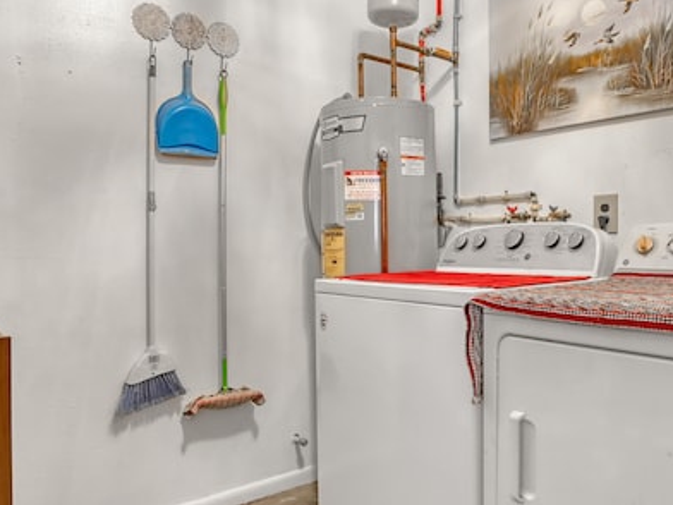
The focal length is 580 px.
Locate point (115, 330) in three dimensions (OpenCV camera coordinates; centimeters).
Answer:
(-79, 28, 220)

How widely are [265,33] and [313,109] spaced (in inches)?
14.7

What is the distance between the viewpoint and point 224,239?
240cm

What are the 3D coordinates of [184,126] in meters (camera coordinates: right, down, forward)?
(-0.56, -0.48, 2.24)

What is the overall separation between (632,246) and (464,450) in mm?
774

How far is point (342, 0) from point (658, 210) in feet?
5.70

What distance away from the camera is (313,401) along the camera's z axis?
2.70m

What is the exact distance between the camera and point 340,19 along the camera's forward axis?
106 inches

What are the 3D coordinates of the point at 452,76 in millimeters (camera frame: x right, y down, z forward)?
(524, -791, 2526)

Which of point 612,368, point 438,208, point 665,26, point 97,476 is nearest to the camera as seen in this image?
point 612,368

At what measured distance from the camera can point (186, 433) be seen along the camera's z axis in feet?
7.72

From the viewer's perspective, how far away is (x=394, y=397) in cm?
157

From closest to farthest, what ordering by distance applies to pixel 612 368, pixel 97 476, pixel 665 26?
pixel 612 368, pixel 665 26, pixel 97 476

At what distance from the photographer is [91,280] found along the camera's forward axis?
7.06 feet

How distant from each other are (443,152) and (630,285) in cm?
139

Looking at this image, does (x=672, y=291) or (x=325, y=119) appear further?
(x=325, y=119)

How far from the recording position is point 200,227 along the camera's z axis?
2370mm

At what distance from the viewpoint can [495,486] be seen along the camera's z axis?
4.26 ft

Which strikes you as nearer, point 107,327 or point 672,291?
point 672,291

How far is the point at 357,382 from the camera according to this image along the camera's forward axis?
1701 mm

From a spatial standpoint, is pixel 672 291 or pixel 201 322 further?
pixel 201 322

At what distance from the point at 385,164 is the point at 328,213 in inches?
11.4

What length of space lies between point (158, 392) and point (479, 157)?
158 cm
